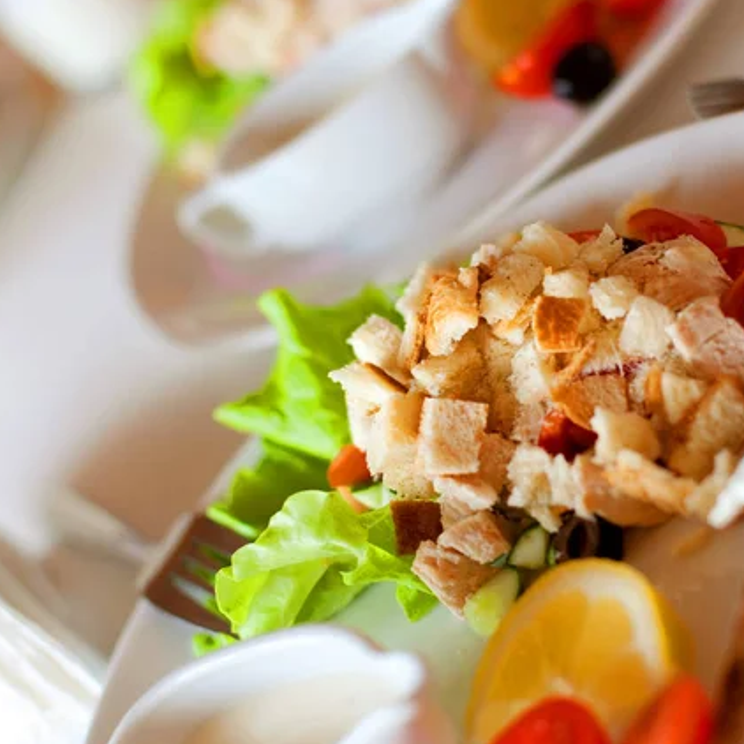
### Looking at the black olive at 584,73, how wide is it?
approx. 1.7 centimetres

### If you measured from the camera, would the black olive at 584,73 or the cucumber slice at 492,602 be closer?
the cucumber slice

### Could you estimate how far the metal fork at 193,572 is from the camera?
approx. 49.3 centimetres

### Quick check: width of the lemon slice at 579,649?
approx. 4.8 centimetres

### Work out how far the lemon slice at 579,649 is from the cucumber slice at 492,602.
approx. 3.9 centimetres

